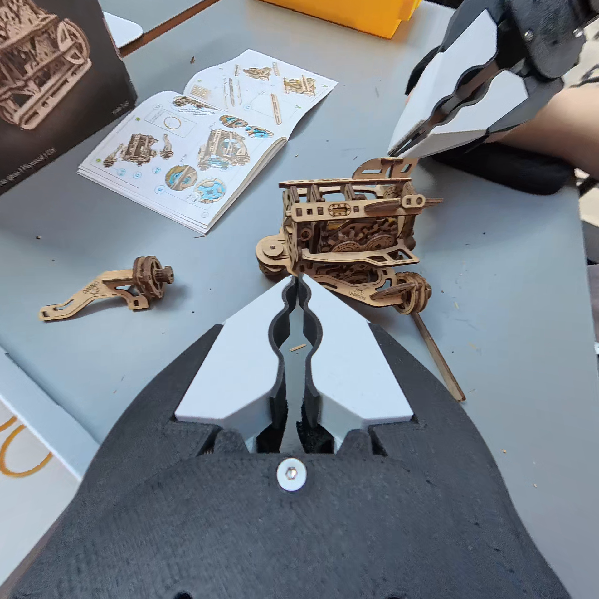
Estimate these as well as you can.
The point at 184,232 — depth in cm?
21.7 centimeters
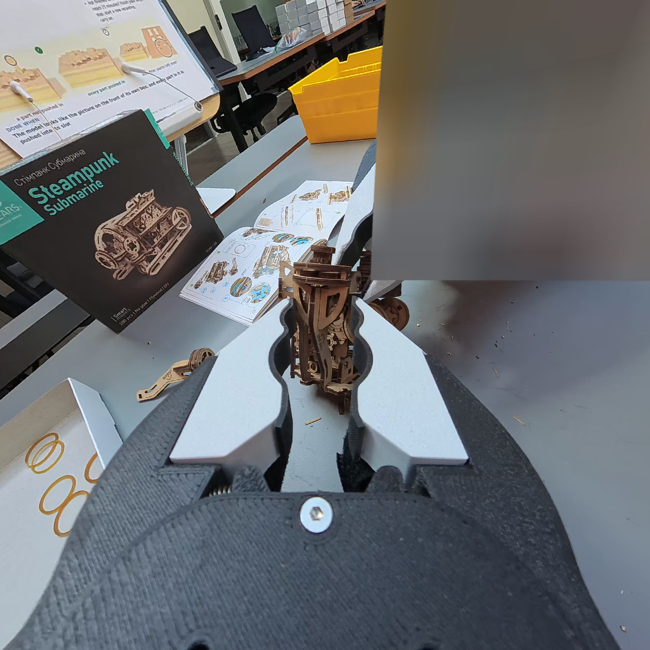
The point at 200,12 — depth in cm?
380.8 centimeters
